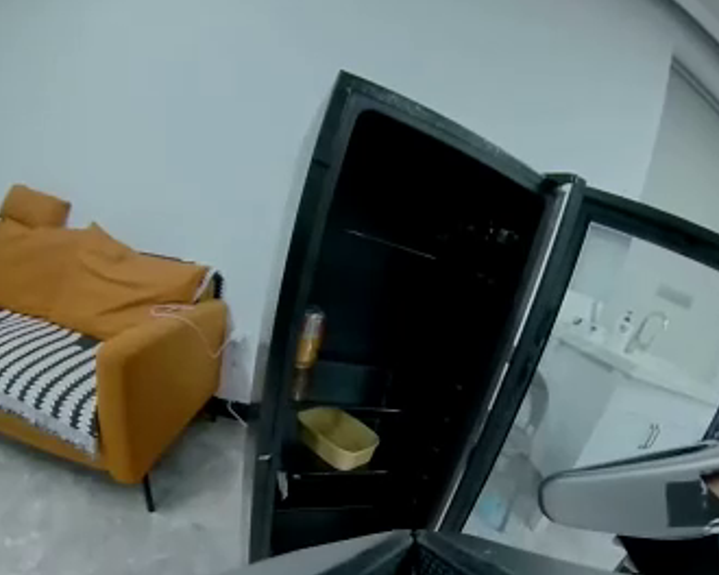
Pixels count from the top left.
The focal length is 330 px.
**Question:** Who is nearer to the camera, pixel (473, 421) or pixel (600, 499)?
**Answer:** Pixel (600, 499).

**Question:** Need depth of pixel (195, 451) from the camera. Use millimeters.
**Answer:** 1068 mm.

**Question:** Estimate the distance from the camera to pixel (343, 560). Use millimeters.
**Answer:** 70 mm.

